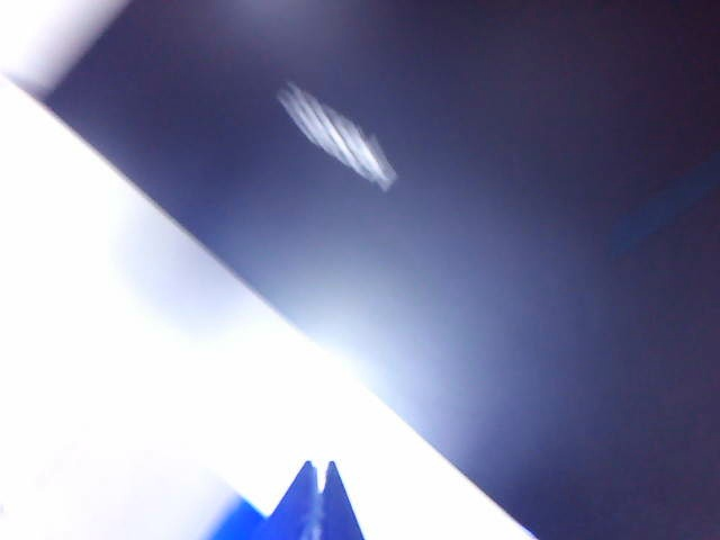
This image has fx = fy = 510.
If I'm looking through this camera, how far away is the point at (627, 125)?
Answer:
0.187 metres
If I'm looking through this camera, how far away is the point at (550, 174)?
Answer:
0.188 metres
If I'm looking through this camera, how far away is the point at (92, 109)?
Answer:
0.264 metres
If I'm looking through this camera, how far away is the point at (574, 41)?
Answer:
0.203 metres
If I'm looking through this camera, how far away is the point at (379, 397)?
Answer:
0.184 metres
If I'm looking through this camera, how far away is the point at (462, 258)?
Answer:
0.188 metres
